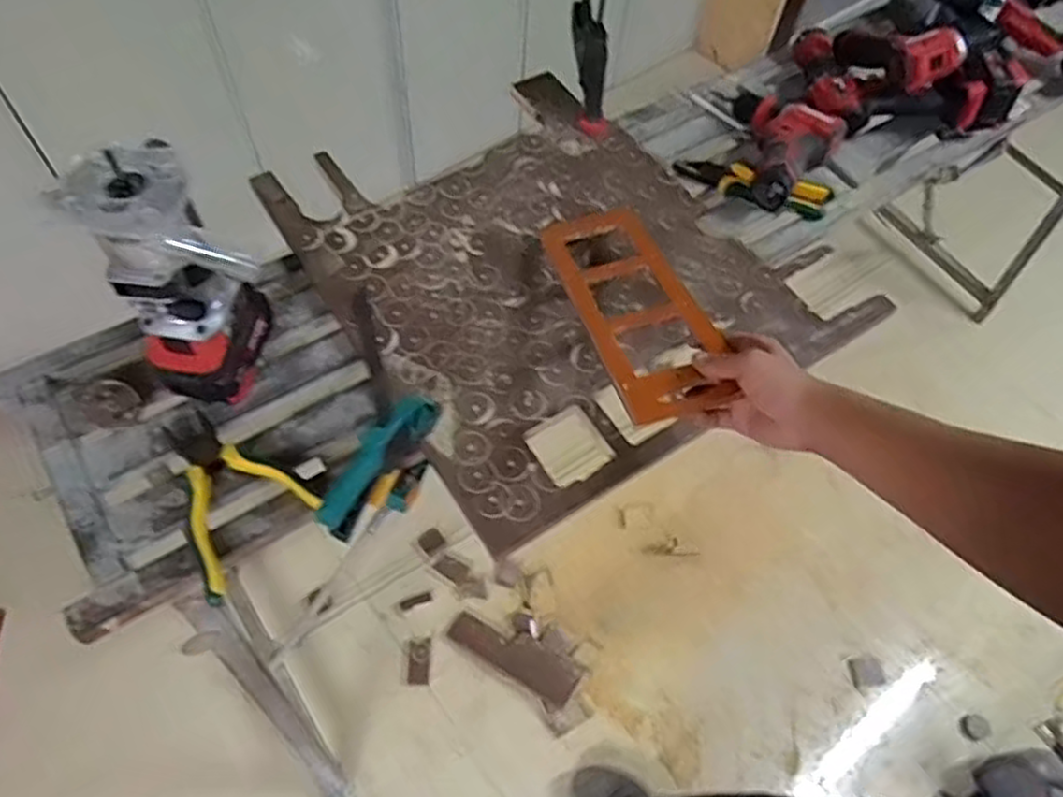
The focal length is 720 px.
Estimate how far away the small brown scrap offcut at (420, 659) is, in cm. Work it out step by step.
Opposite edges: (419, 639), (418, 685)
Actual size across the view ≈ 9.2 cm
Apparent size = √((419 - 418)² + (685 - 639)²) = 46 px
Depth = focal length · actual size / apparent size = 720 · 9.2 / 46 = 144.0 cm
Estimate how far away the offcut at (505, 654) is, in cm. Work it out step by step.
Opposite edges: (458, 614), (574, 691)
Actual size across the view ≈ 27.9 cm
Apparent size = √((574 - 458)² + (691 - 614)²) = 139 px
Depth = focal length · actual size / apparent size = 720 · 27.9 / 139 = 144.5 cm
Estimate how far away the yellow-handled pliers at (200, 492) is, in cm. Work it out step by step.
Opposite edges: (176, 423), (219, 605)
Actual size across the view ≈ 16.9 cm
Apparent size = √((219 - 176)² + (605 - 423)²) = 187 px
Depth = focal length · actual size / apparent size = 720 · 16.9 / 187 = 65.1 cm
